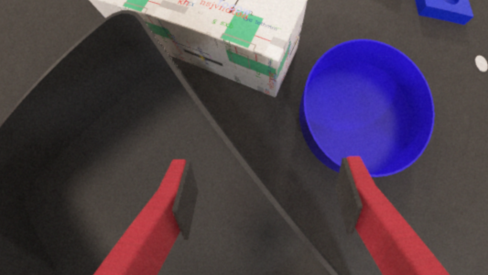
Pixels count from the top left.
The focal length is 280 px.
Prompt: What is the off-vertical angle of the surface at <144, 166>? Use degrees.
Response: 90°.

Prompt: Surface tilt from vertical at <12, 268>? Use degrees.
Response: 0°.

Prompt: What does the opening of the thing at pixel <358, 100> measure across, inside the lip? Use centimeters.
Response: 13.2 centimetres.

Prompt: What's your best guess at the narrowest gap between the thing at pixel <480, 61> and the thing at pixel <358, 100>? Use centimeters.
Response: 13.9 centimetres.

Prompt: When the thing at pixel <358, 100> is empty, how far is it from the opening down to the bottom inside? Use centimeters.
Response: 4.8 centimetres.

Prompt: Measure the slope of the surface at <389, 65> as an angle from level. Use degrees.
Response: 88°.

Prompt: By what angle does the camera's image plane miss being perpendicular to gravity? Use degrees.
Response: 10°.

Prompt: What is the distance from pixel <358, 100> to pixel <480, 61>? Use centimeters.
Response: 20.9 centimetres.

